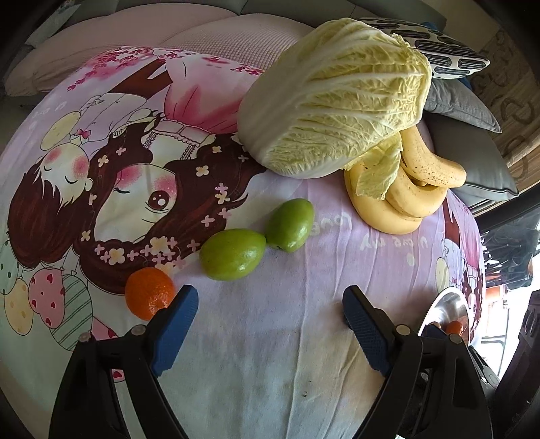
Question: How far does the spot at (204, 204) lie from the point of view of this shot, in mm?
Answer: I'd estimate 180 millimetres.

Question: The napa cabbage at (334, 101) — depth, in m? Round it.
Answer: Close to 0.10 metres.

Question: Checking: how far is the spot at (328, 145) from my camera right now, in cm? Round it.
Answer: 13 centimetres or so.

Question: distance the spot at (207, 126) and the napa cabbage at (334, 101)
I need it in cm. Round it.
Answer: I get 16 centimetres.

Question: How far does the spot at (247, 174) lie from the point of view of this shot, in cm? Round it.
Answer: Roughly 20 centimetres.

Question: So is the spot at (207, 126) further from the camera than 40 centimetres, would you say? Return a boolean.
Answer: False

